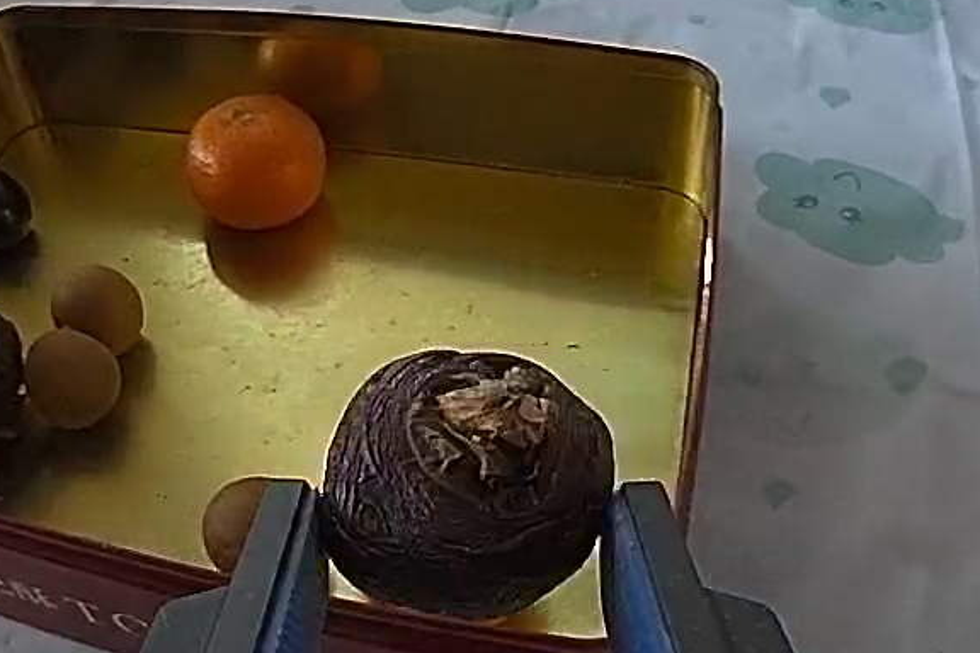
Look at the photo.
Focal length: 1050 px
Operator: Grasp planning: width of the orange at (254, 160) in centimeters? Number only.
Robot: 4.1
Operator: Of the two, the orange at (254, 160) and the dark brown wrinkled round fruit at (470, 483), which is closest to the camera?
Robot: dark brown wrinkled round fruit
